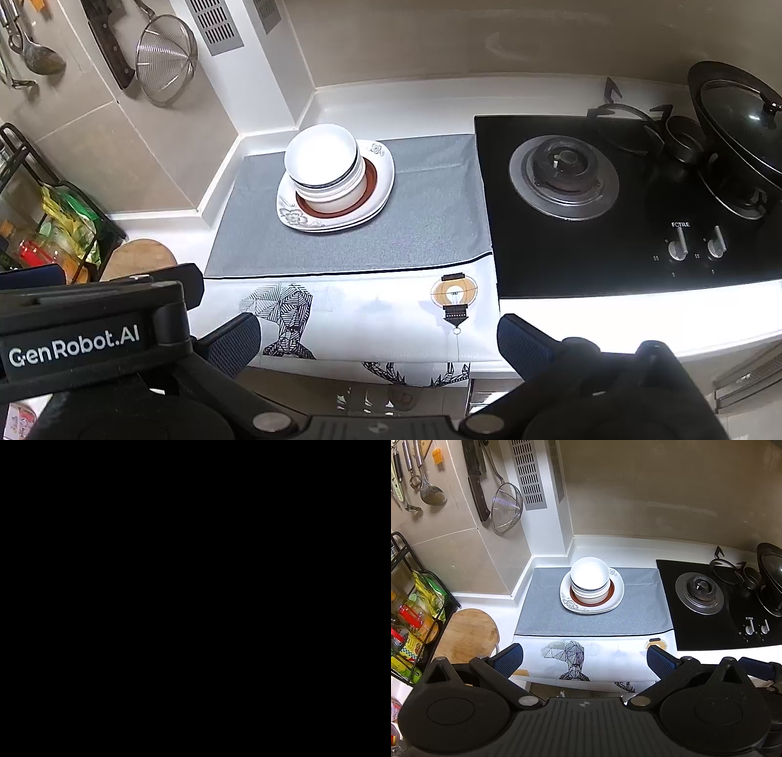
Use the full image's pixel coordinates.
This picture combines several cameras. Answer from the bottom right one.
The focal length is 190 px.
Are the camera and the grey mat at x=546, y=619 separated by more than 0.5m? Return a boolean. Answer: True
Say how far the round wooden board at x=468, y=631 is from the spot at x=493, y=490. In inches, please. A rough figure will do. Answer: Approximately 19in
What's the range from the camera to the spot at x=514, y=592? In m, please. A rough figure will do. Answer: Approximately 0.64m
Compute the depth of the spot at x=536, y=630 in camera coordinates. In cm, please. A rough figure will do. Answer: Approximately 60cm
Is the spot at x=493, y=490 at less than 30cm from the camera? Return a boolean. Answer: False
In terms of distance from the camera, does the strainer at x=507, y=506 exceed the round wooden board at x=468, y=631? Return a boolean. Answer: False
